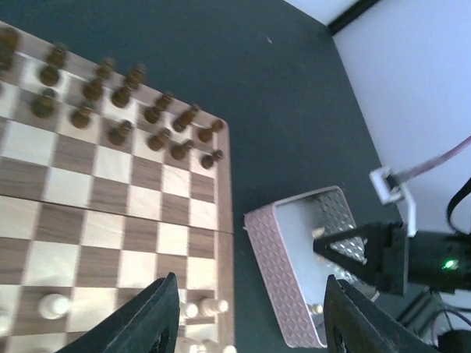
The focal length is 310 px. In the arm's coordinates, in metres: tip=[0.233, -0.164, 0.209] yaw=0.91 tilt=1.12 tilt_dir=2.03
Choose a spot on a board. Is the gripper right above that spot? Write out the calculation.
Board: at (101, 217)
Where the gripper would land: (84, 325)
Error right in the image ≈ -0.008 m (measured in the arm's xy plane; from this camera angle, the point appears right of the landing spot)
Error up in the image ≈ 0.079 m
Image right, in the arm's axes = (cos(yaw), sin(yaw)) = (cos(0.91), sin(0.91)) = (0.614, 0.790)
Image up, in the arm's axes = (-sin(yaw), cos(yaw)) = (-0.790, 0.614)
Move = error right × image right + error up × image up = -0.008 × (0.614, 0.790) + 0.079 × (-0.790, 0.614) = (-0.067, 0.042) m
Goal = tip + move = (0.233, -0.164) + (-0.067, 0.042) = (0.166, -0.122) m
Distance to move = √((-0.067)² + 0.042²) = 0.079 m
Lined up (within 0.02 m)? 0.079 ≥ 0.02, so no
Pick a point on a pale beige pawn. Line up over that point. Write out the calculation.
Pale beige pawn: at (54, 305)
Where the gripper would land: (84, 325)
Error right in the image ≈ -0.025 m
Error up in the image ≈ 0.009 m
Image right, in the arm's axes = (cos(yaw), sin(yaw)) = (cos(0.91), sin(0.91)) = (0.614, 0.790)
Image up, in the arm's axes = (-sin(yaw), cos(yaw)) = (-0.790, 0.614)
Move = error right × image right + error up × image up = -0.025 × (0.614, 0.790) + 0.009 × (-0.790, 0.614) = (-0.022, -0.014) m
Goal = tip + move = (0.233, -0.164) + (-0.022, -0.014) = (0.211, -0.178) m
Distance to move = √((-0.022)² + (-0.014)²) = 0.026 m
Lined up already (within 0.02 m)? 0.026 ≥ 0.02, so no
